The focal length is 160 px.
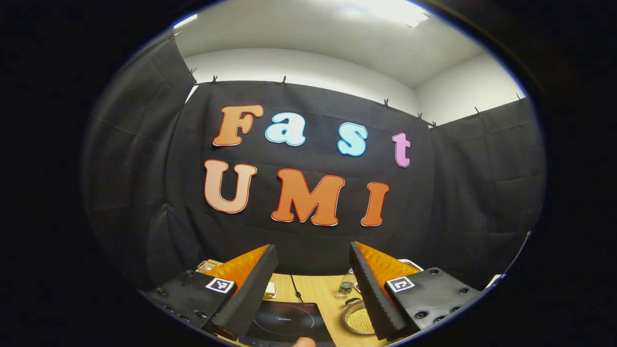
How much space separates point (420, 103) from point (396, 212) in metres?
2.430

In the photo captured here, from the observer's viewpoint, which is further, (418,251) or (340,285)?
(418,251)

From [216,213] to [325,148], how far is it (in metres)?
0.732

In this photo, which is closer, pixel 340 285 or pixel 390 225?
pixel 340 285

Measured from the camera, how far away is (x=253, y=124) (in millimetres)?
824

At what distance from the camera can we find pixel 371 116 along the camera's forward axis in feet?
3.130

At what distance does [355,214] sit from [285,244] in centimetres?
42.7

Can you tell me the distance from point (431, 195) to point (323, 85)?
6.027 ft

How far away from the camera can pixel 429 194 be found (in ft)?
2.963

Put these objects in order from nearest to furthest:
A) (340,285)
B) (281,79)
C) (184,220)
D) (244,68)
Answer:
(340,285) < (184,220) < (281,79) < (244,68)

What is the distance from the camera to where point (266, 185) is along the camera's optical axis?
77.3 centimetres

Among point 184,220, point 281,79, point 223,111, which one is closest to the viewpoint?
point 184,220

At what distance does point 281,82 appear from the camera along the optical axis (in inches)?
36.26

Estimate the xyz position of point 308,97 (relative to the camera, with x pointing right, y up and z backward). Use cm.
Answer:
(-0.4, 56.3, -91.3)

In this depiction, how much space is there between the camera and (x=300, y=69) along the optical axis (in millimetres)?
1684

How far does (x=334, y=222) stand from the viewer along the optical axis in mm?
791

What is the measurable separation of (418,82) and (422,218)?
268.4cm

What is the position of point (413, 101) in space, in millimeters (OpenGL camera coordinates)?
(1791, 1406, -1963)

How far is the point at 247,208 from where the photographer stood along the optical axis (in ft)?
2.448

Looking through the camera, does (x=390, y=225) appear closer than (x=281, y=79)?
Yes

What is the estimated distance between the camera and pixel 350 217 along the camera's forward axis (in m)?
0.806

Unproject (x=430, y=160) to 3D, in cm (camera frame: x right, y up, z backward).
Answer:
(97.4, 11.8, -96.4)

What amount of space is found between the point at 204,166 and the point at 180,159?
0.177 m
